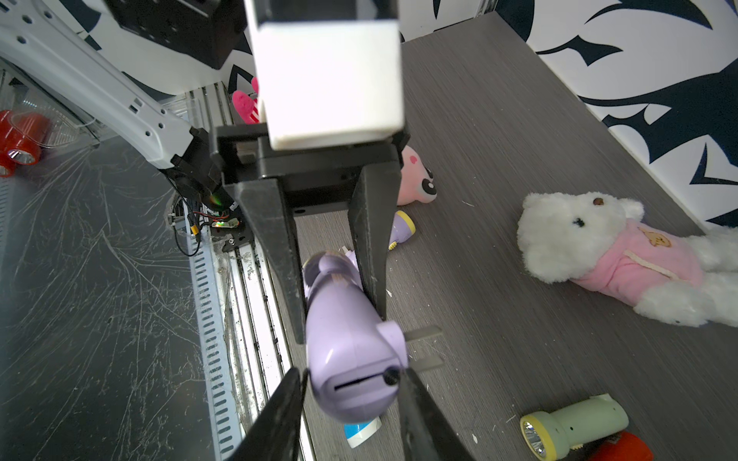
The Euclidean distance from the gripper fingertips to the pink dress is 433 millimetres.
